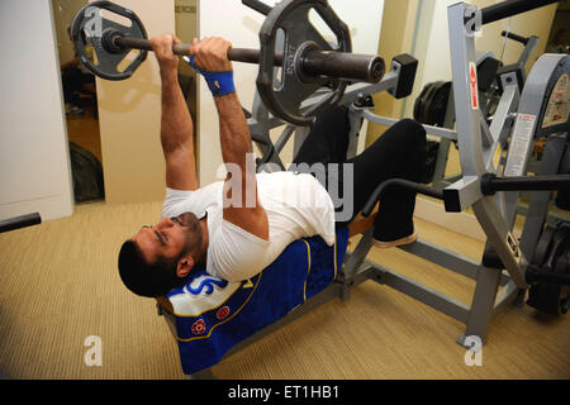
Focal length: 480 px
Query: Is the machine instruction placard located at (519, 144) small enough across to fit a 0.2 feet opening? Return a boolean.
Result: False
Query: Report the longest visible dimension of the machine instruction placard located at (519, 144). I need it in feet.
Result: About 0.8 feet.
